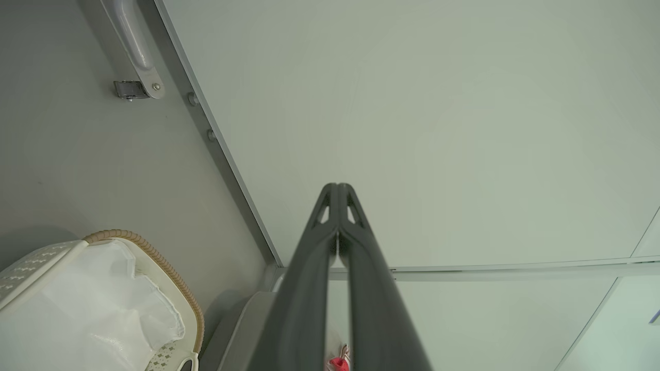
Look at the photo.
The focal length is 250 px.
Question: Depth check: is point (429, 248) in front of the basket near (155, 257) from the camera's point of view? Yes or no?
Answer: no

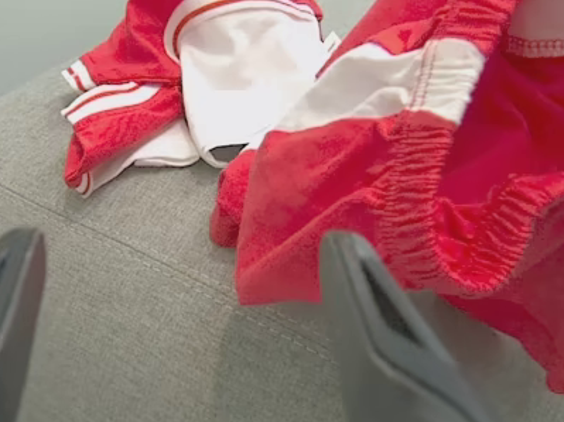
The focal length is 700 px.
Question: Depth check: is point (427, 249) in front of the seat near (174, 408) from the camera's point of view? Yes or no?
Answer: yes

